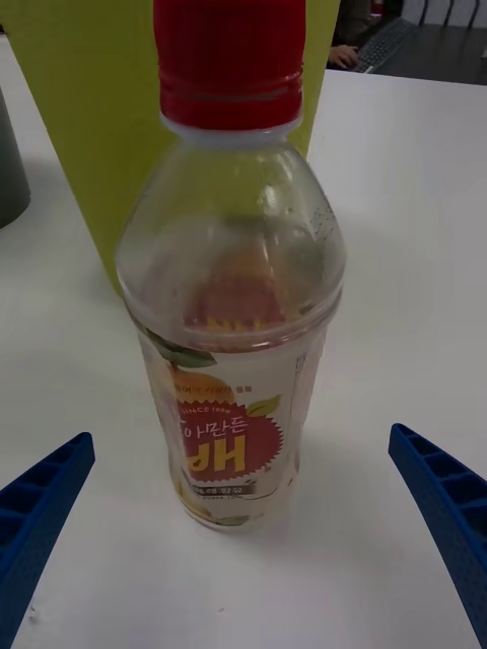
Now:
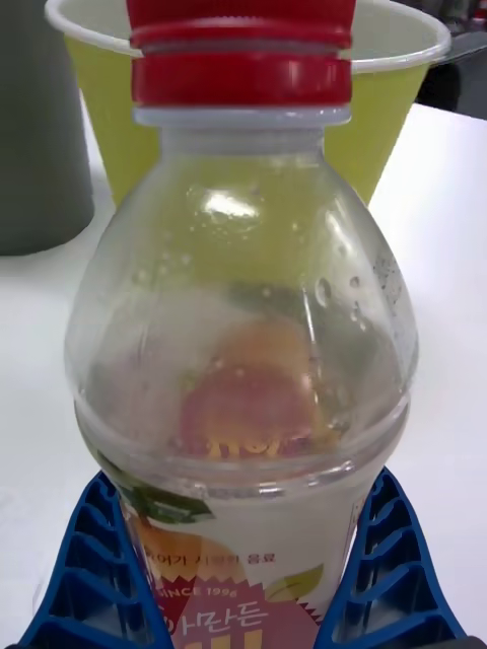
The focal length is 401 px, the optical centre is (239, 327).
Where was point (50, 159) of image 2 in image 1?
out of view
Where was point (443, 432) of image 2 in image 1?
[428, 332]
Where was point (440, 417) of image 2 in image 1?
[422, 319]
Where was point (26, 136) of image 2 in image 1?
out of view
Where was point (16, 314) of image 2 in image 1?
out of view
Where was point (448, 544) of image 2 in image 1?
[456, 428]
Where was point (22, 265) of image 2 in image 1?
out of view
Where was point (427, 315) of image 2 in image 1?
[389, 236]
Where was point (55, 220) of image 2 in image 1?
out of view
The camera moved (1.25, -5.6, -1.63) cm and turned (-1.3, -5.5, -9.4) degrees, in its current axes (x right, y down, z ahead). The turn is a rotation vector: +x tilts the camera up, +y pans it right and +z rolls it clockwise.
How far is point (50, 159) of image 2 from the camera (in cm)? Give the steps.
Match in image 1: out of view, so can't triangulate
Depth ~ 36.2 cm
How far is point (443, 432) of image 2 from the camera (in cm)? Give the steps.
Match in image 1: (428, 332)
Lens distortion: small
Without the rotation = (428, 332) rotated by (1.3, 5.5, 9.4) degrees = (474, 359)
Parallax in y = 359 - 432 = -73 px
Pixels from centre = 359 - 327 = 32 px
Depth = (focal length * move down - pixels from centre * move ahead) / parallax = (401 * (-5.6) - 32 * (-1.63)) / (-73) = (-2245.6 - (-52.16)) / (-73) = -2193.44 / (-73) = 30.0 cm
